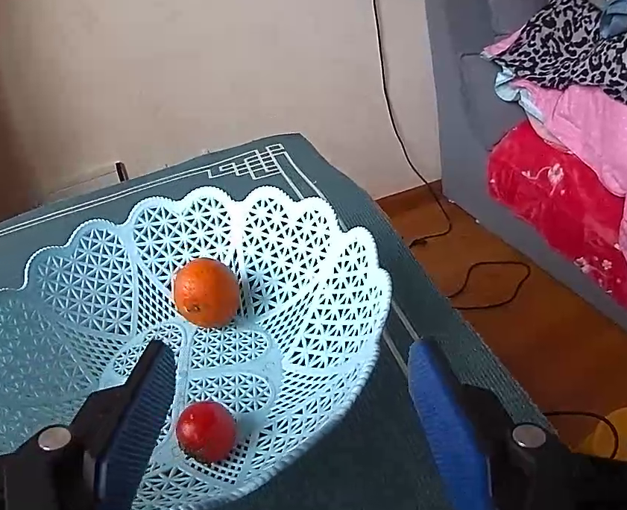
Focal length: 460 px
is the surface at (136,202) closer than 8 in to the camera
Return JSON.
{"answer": false}
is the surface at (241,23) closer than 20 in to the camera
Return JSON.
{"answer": false}
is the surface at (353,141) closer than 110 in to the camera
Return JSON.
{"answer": true}
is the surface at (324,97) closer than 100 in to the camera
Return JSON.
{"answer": true}
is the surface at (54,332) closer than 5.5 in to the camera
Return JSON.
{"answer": false}
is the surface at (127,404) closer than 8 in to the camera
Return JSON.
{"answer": true}
